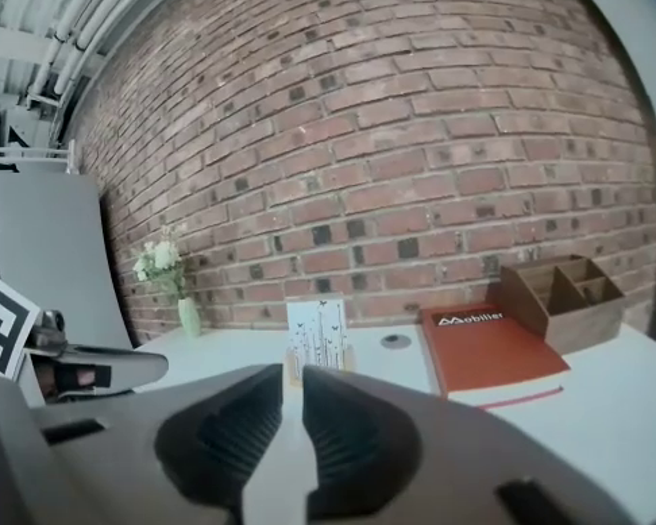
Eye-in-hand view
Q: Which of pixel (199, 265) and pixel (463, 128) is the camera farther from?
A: Pixel (199, 265)
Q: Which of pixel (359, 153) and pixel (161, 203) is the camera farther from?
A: Pixel (161, 203)
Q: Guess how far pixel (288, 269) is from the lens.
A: 48.6 centimetres
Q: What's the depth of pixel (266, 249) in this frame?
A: 48.9 centimetres
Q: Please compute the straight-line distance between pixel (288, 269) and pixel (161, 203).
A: 52.7 centimetres
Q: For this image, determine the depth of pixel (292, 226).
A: 46.7 centimetres
